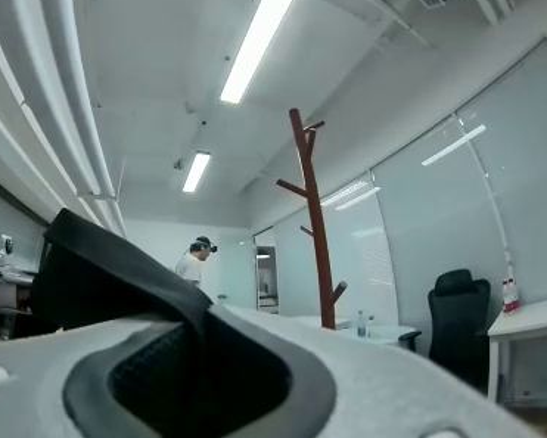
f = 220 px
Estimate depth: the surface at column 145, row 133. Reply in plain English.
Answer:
That's 2.77 m.
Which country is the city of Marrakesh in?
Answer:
Morocco
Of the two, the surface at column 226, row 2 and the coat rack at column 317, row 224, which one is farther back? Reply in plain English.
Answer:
the surface at column 226, row 2
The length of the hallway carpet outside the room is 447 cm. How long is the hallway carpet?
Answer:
447 cm
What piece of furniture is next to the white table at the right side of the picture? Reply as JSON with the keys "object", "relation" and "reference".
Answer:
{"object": "black office chair", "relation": "next to", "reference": "white table"}
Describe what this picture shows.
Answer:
A tilted, low view of a white-walled office with long ceiling lights, a reddish-brown coat stand, a black chair, glass panels, and a person in a headset in the background, with a dark gripper part close to the camera.
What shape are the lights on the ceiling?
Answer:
They are long, narrow rectangles.
